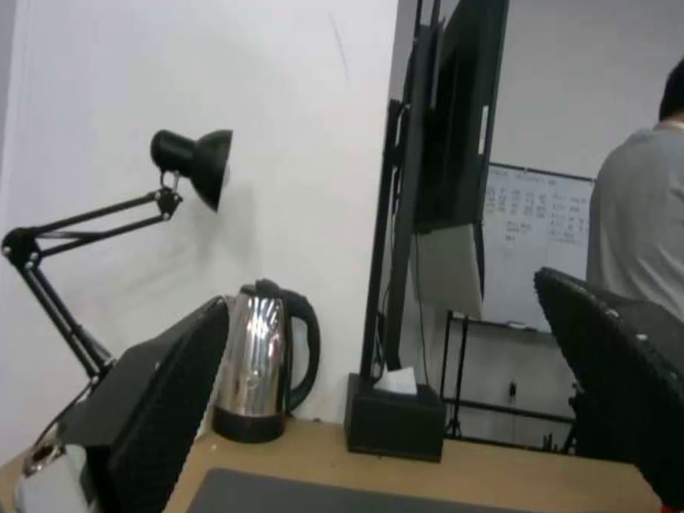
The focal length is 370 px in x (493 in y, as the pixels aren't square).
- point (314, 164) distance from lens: 0.87 metres
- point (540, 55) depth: 2.77 metres
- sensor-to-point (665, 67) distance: 2.73 metres
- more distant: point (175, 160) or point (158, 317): point (158, 317)
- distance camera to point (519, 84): 2.78 metres
